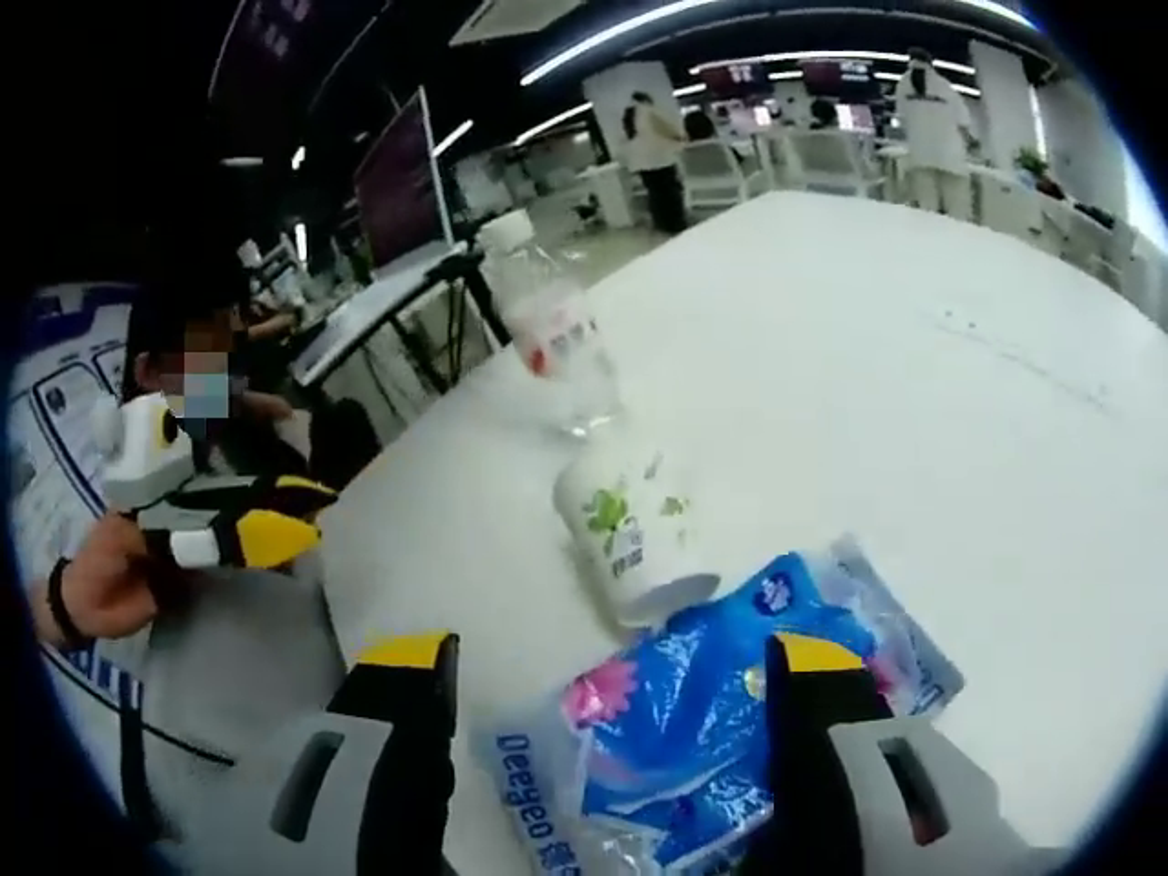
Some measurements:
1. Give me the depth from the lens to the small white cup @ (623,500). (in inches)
7.0 in
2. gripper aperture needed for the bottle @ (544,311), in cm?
5.5 cm
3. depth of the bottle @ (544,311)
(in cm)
23.3 cm
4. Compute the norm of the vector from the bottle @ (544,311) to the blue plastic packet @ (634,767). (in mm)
249 mm
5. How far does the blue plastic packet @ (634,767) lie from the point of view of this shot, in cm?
11.3 cm
